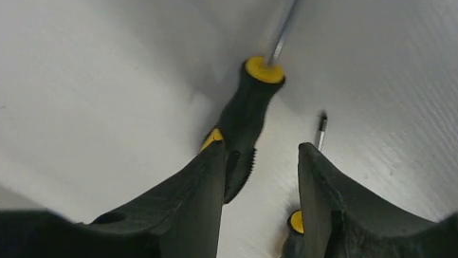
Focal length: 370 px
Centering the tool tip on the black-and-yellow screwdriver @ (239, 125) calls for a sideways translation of 9 millimeters left.
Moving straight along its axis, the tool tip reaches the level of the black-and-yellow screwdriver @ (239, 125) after 8 millimeters.
